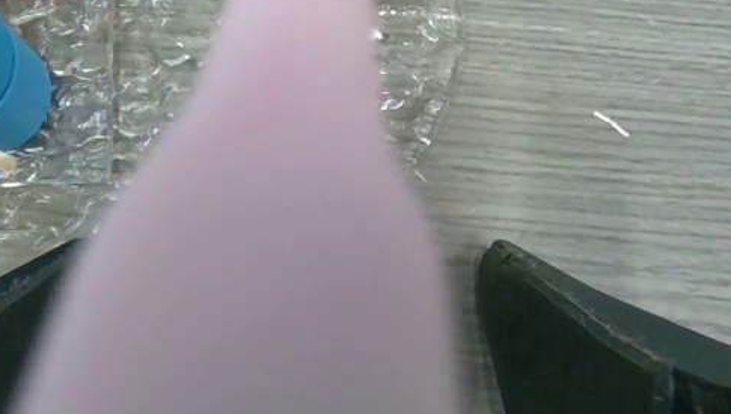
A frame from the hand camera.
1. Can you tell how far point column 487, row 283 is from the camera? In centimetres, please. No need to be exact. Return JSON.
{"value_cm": 15}
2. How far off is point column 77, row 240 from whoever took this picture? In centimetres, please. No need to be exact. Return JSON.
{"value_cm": 14}
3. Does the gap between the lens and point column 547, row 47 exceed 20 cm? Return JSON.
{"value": false}
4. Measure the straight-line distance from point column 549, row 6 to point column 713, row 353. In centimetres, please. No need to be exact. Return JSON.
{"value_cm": 11}
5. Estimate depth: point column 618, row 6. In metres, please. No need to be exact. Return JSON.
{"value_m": 0.17}
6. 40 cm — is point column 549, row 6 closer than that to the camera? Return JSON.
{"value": true}
